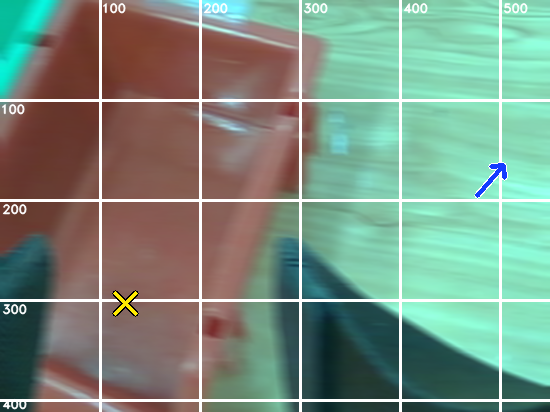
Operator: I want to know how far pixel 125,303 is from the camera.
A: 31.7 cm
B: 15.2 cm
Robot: A
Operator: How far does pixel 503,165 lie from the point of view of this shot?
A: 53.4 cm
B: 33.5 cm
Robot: B
